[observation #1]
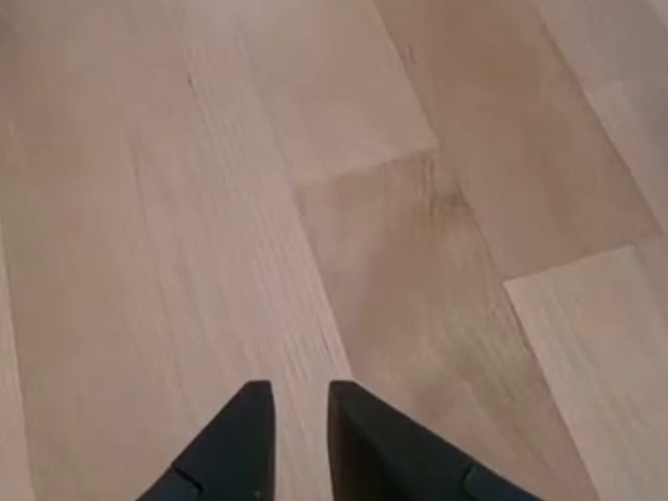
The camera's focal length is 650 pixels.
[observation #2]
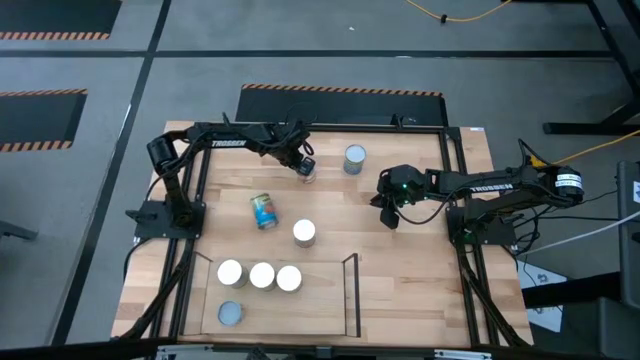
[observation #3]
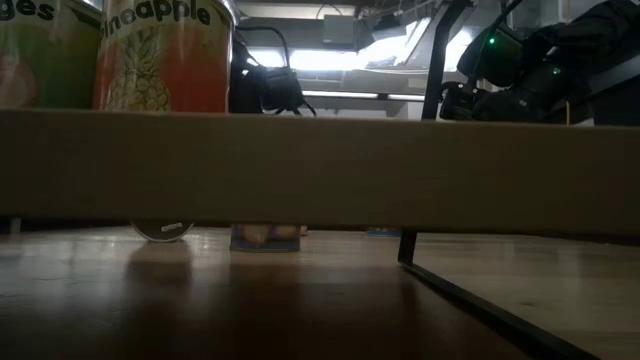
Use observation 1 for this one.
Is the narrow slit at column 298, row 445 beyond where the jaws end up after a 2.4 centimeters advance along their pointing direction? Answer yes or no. yes
